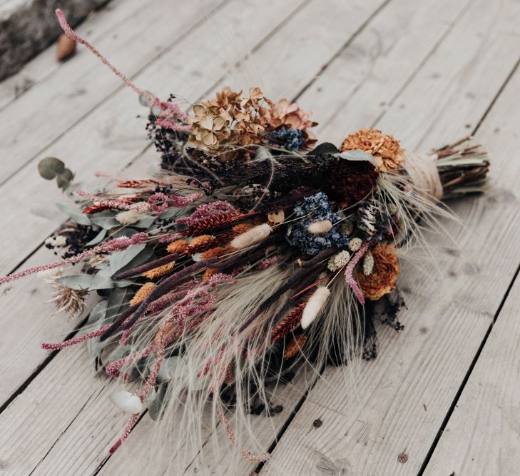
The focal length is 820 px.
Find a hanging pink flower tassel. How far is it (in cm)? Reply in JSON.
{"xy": [351, 271], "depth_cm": 87.1}
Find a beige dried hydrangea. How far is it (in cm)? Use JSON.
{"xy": [230, 120], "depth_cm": 90.8}
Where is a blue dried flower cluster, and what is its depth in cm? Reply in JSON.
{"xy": [315, 214], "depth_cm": 89.7}
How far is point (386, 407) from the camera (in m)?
0.892
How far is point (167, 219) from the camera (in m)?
0.927
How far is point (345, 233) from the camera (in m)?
0.926
